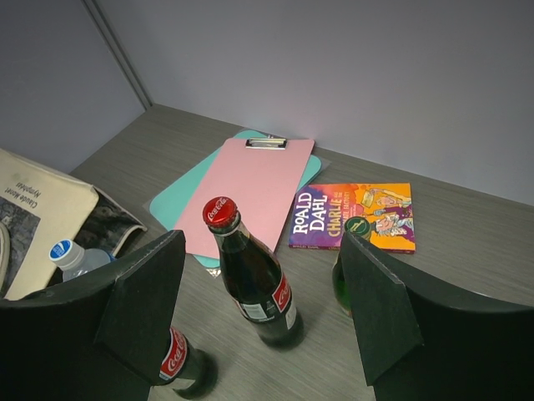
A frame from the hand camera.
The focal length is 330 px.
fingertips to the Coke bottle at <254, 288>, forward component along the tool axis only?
2.1 in
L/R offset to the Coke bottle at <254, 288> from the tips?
0.4 in left
